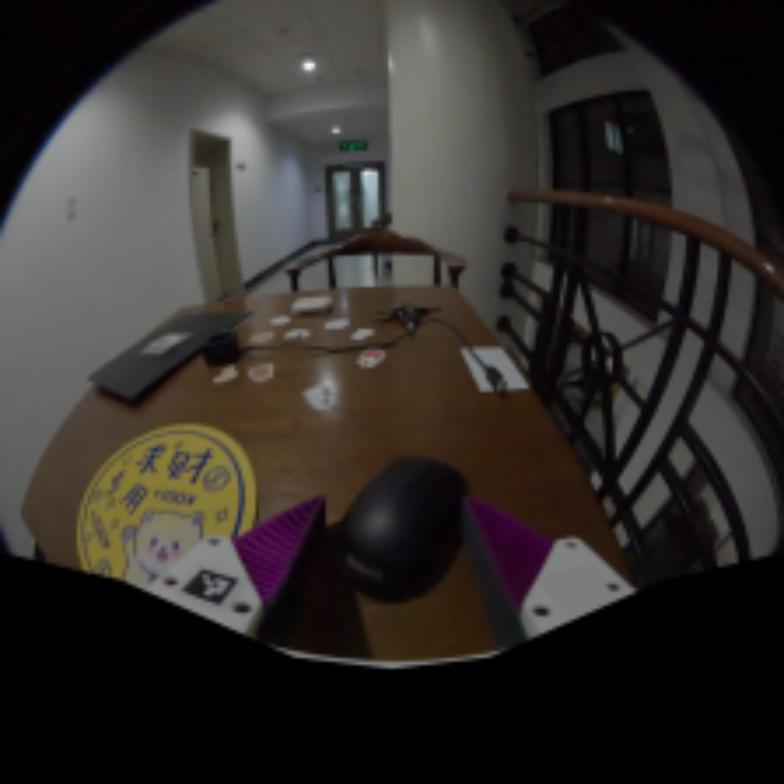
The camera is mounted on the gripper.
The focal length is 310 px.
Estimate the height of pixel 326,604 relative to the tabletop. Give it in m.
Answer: 0.000m
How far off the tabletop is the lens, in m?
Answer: 0.183m
